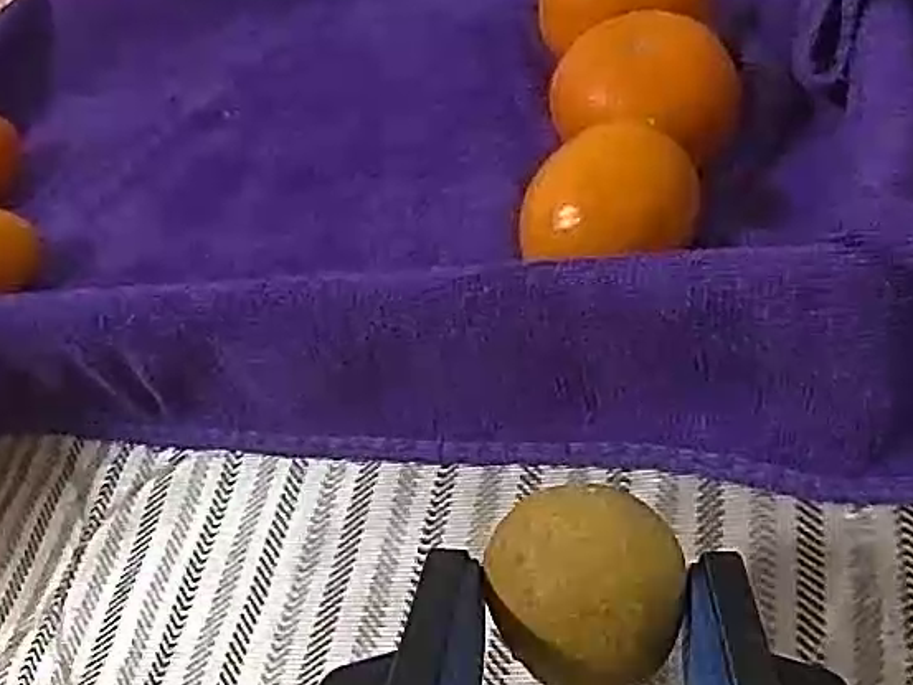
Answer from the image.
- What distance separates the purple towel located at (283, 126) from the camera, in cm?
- around 27.8 centimeters
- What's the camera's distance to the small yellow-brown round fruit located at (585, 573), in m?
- around 0.110 meters
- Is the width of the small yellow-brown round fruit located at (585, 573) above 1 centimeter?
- yes
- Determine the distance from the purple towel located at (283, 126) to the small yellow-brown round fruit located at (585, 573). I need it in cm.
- around 20.7 centimeters
